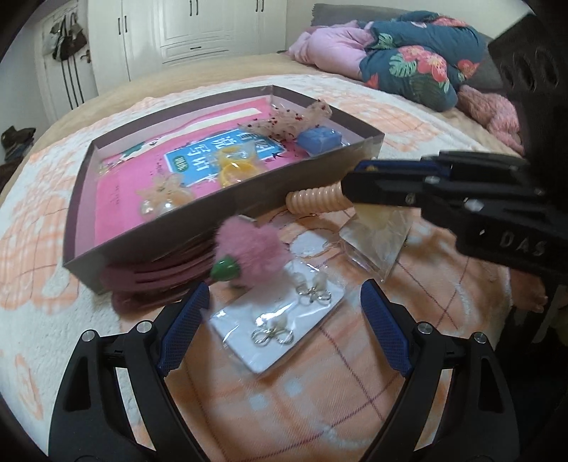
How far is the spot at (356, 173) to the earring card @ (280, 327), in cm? Estimated: 8.6 cm.
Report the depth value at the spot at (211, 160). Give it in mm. Roughly 207 mm.
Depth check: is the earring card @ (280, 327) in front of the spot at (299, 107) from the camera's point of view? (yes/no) yes
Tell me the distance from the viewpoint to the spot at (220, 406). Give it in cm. Looks like 7.5 cm.
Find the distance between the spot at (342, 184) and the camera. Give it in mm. 113 mm from the camera.
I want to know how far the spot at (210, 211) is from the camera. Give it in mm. About 129 mm.
